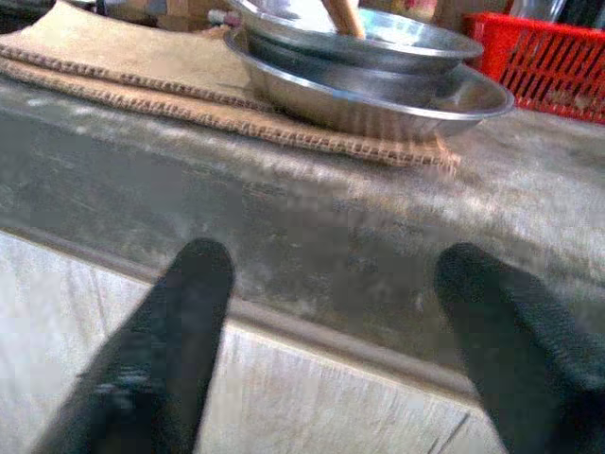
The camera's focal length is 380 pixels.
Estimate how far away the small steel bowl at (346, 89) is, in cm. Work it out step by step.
Real span ≈ 13.5 cm
Edge pixels: (250, 74), (500, 114)
Span in the image = √((500 − 250)² + (114 − 74)²) = 253 px
Depth = focal length × real span ÷ span in the image = 380 × 13.5 ÷ 253 = 20.3 cm
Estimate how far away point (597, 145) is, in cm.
31.6
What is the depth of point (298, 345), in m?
0.212
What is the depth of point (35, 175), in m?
0.214
